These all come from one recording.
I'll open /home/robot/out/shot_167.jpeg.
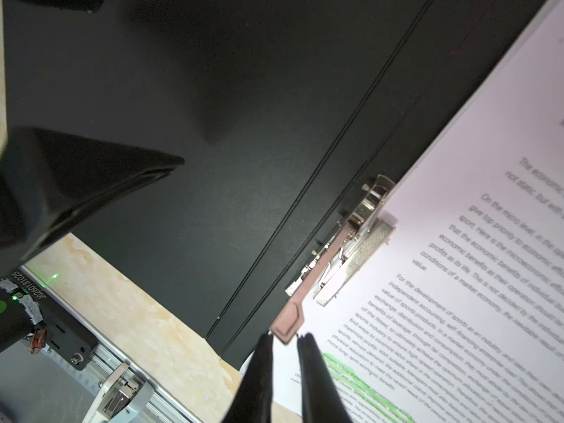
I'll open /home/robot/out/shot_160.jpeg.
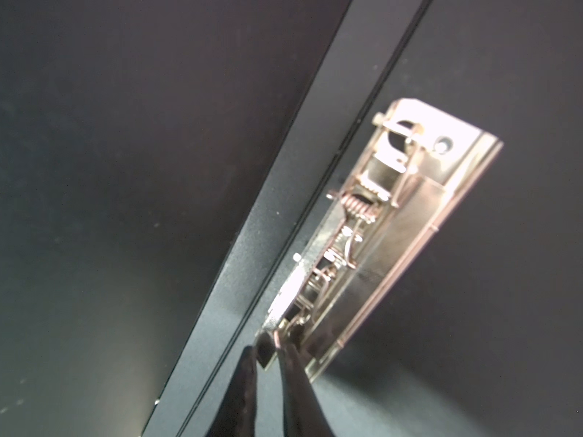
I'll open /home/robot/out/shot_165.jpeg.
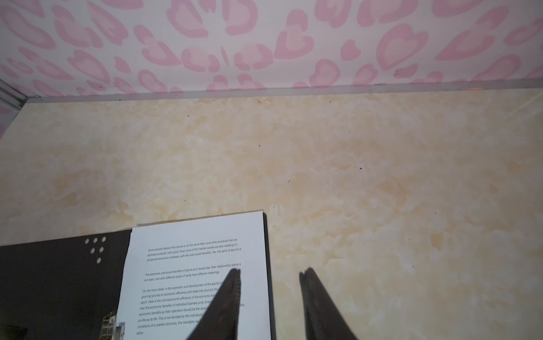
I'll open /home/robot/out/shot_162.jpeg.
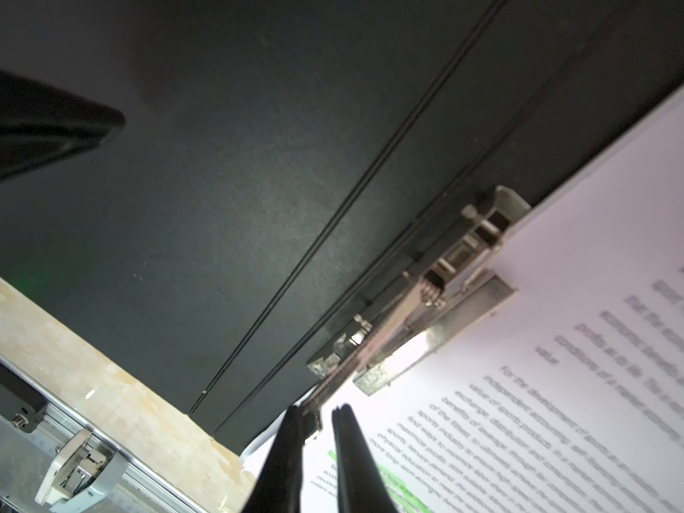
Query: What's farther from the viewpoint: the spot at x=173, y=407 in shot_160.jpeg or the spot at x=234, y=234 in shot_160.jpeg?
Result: Looking at the spot at x=173, y=407 in shot_160.jpeg and the spot at x=234, y=234 in shot_160.jpeg, the one further back is the spot at x=173, y=407 in shot_160.jpeg.
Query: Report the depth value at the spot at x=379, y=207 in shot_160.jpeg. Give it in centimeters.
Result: The spot at x=379, y=207 in shot_160.jpeg sits 7.6 cm from the camera.
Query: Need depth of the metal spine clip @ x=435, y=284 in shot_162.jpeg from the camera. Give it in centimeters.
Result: Looking through the camera, the metal spine clip @ x=435, y=284 in shot_162.jpeg is about 9.1 cm away.
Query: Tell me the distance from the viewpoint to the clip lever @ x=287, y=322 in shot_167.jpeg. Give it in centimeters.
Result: Along the camera's viewing axis, the clip lever @ x=287, y=322 in shot_167.jpeg is 9.9 cm out.
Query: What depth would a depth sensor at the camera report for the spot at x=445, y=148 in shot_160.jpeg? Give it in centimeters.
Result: The distance between the lens and the spot at x=445, y=148 in shot_160.jpeg is 6.9 cm.
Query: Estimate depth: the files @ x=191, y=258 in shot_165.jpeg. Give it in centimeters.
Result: The estimated depth of the files @ x=191, y=258 in shot_165.jpeg from the camera is 27.9 cm.
